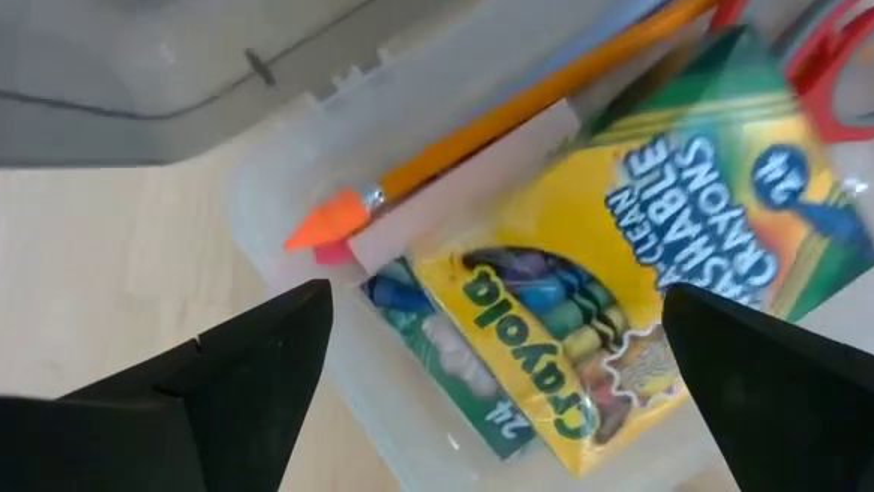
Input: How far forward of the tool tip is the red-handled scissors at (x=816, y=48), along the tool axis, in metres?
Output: 0.064 metres
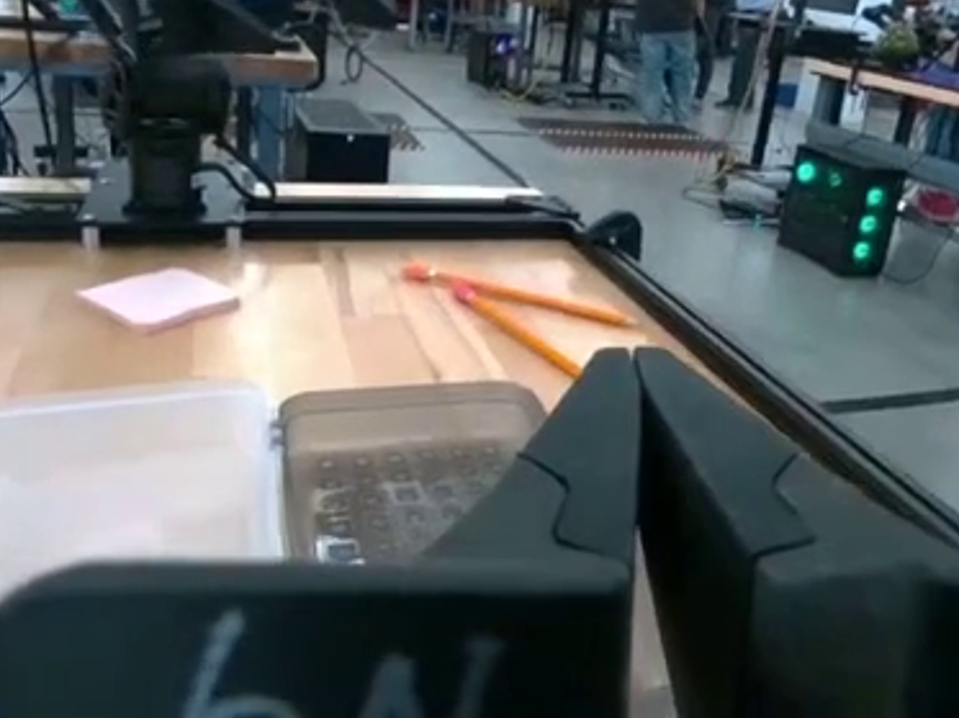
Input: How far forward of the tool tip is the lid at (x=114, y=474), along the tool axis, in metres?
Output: 0.228 metres
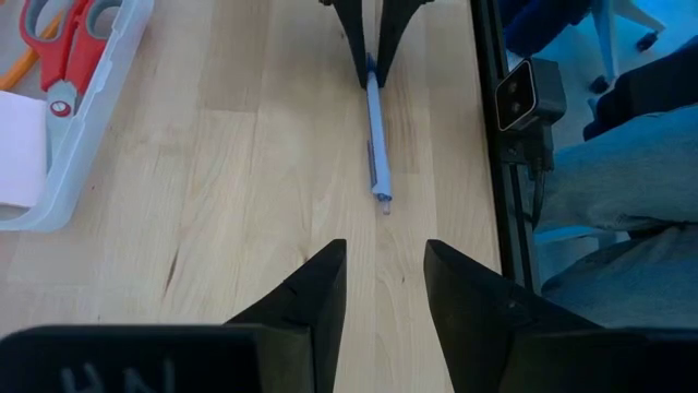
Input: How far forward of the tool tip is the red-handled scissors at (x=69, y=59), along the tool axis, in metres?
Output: 0.178 metres
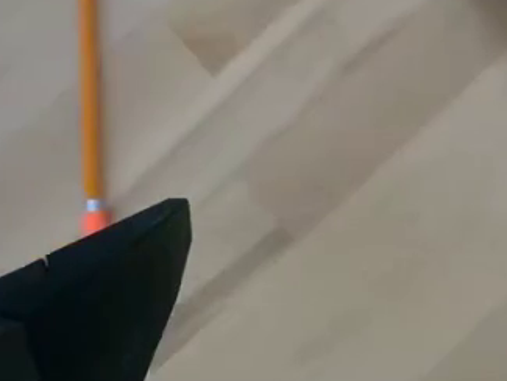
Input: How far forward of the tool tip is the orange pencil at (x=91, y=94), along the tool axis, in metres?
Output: 0.159 metres
